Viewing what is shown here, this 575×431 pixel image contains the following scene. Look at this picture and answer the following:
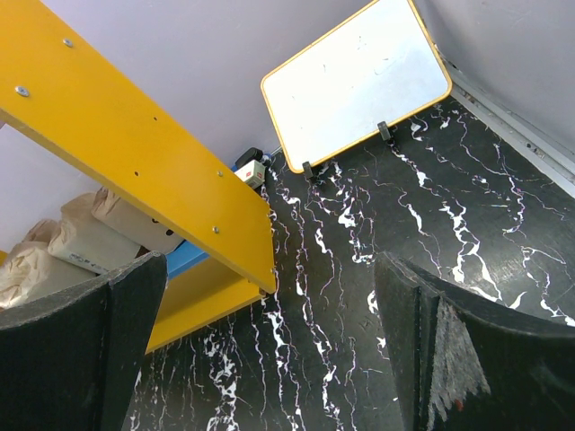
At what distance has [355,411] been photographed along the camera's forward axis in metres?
0.39

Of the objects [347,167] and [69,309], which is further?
[347,167]

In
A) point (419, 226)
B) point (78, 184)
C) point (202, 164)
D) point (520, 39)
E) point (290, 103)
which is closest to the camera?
point (520, 39)

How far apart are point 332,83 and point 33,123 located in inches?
17.84

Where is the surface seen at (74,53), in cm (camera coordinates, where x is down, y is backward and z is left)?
(-20.1, -42.3, 25.9)

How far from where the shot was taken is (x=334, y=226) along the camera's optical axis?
1.825 ft

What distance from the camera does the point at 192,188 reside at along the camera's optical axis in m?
0.50

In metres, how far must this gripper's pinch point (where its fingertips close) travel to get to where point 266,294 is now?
0.43

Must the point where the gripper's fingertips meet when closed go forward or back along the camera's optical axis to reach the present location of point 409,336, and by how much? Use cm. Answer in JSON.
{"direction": "back", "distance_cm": 4.0}

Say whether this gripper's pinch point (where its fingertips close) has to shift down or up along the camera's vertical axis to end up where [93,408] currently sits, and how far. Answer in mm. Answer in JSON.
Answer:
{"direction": "down", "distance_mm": 32}

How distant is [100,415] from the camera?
94 mm

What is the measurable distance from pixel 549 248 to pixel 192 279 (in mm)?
567

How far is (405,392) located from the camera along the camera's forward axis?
113mm

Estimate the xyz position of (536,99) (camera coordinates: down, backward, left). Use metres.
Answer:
(-0.143, -0.416, -0.296)

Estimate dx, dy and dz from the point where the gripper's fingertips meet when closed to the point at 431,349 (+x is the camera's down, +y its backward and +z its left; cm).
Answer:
(1.8, 5.6, -4.6)

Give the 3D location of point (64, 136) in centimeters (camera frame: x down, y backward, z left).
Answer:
(-8.3, -35.2, 22.5)

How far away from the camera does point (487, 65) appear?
0.49m

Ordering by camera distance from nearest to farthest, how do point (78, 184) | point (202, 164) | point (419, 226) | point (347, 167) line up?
point (419, 226), point (202, 164), point (347, 167), point (78, 184)

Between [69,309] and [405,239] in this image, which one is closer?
[69,309]

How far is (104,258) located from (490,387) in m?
0.55

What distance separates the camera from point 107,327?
97 millimetres

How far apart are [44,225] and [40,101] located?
357 millimetres

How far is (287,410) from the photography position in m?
0.43

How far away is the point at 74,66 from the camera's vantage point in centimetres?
41.1

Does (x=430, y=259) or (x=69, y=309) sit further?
(x=430, y=259)

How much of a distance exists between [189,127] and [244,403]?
1.807 ft

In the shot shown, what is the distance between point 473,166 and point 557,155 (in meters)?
0.09
